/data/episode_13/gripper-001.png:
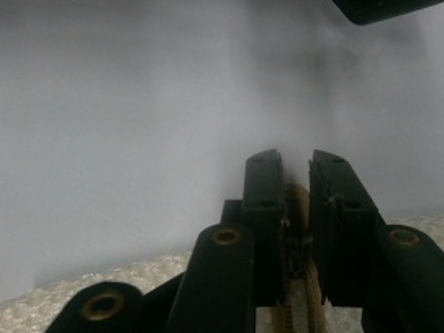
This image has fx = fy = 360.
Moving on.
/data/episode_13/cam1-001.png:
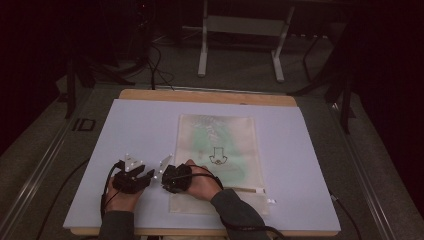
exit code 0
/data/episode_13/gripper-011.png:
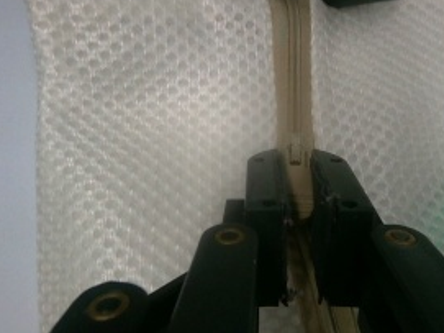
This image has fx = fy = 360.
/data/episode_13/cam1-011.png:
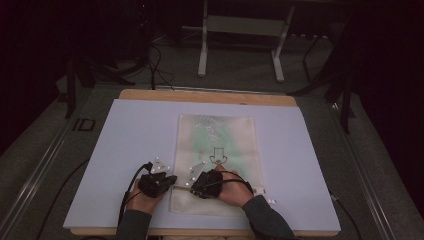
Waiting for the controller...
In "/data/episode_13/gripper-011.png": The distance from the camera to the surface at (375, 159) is 11.4 cm.
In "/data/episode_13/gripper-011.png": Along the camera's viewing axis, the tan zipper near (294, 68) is 10.3 cm out.
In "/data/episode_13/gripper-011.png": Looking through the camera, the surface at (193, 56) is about 11.9 cm away.
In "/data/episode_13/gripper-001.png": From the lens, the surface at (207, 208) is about 11.5 cm away.
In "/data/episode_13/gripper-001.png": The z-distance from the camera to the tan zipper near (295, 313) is 8.8 cm.
